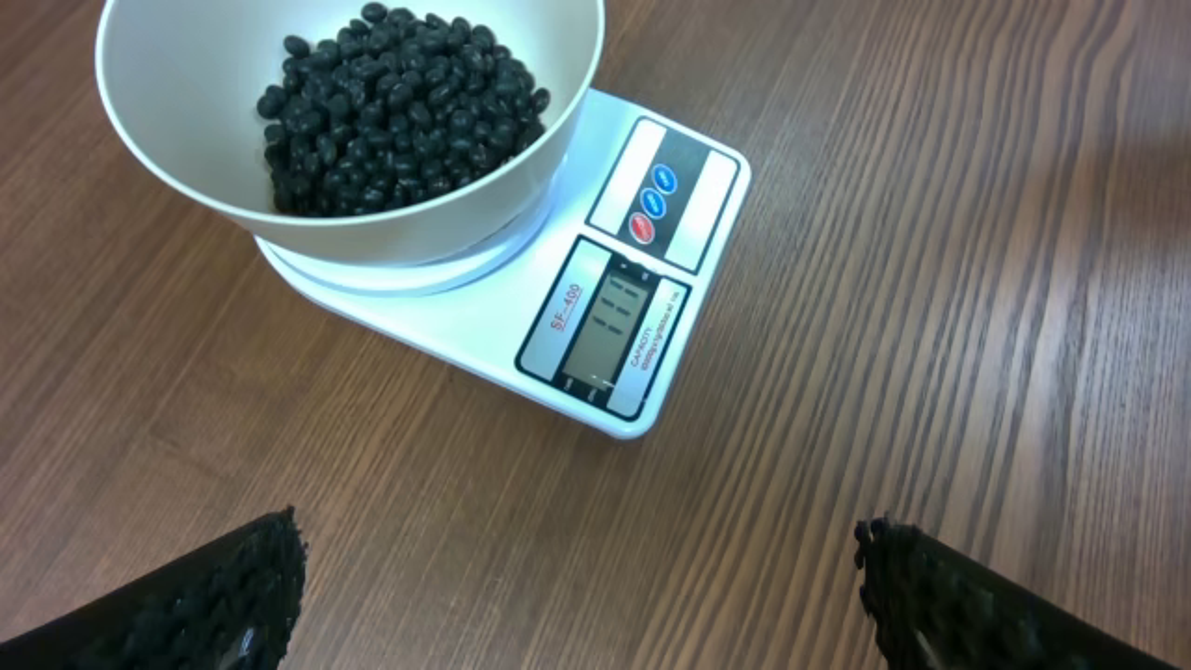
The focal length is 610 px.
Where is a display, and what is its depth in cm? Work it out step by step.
Position in the image: (622, 296)
Edge pixels: (585, 381), (630, 279)
Size in pixels = √((630 - 585)² + (381 - 279)²) = 111 px
Actual size ≈ 5.0 cm
Depth = focal length × actual size / size in pixels = 610 × 5.0 / 111 = 27.5 cm
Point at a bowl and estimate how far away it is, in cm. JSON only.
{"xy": [192, 54], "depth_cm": 23.0}
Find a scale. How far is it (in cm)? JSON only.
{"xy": [555, 309], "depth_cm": 25.7}
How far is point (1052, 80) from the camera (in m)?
0.341
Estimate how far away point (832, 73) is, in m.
0.336
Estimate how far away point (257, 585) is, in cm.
8.3
